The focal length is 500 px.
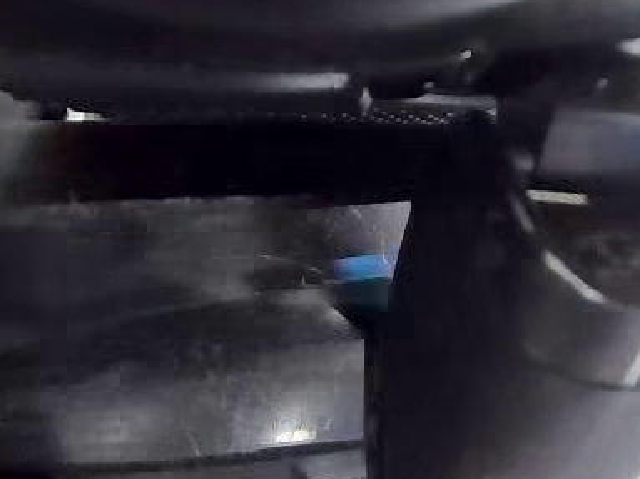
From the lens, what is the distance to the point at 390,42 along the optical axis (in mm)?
52

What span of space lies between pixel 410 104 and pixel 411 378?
0.051 metres

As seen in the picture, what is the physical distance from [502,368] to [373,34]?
0.152 feet

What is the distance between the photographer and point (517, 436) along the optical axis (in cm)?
7.4

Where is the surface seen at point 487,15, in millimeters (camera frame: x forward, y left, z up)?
(50, -17, 22)

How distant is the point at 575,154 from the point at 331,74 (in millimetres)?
30

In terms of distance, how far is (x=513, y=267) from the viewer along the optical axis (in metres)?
0.060

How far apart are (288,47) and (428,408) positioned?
0.209 ft

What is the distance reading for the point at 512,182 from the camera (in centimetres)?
6.1

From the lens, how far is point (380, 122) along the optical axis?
8.5 centimetres

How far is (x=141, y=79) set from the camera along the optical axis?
0.182 ft

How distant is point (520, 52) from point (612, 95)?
0.012 metres

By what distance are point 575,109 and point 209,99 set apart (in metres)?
0.042

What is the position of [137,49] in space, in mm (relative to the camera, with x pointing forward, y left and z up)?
(53, 20, 21)

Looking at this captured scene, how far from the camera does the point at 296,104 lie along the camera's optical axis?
0.191 feet

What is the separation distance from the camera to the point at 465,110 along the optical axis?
6.4 cm

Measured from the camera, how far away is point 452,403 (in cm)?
8.0

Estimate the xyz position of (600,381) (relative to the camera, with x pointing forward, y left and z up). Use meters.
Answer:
(0.064, -0.035, -0.018)
